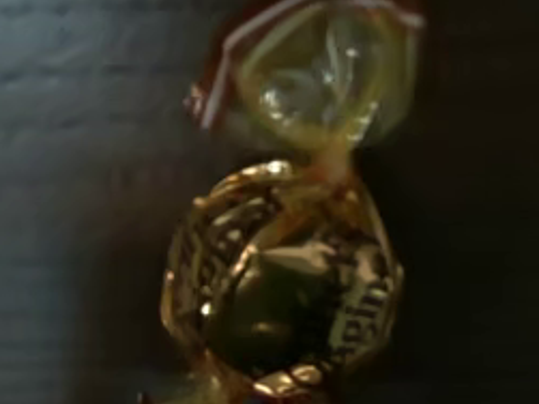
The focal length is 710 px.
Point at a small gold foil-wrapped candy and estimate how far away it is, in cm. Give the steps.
Pixel: (282, 276)
Edges: (169, 254), (394, 305)
Span in pixels = √((394 - 169)² + (305 - 254)²) = 231 px
Physical span ≈ 2.3 cm
Depth = focal length · physical span / span in pixels = 710 · 2.3 / 231 = 7.1 cm
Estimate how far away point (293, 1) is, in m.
0.063
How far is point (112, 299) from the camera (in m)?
0.080
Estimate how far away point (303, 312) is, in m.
0.068
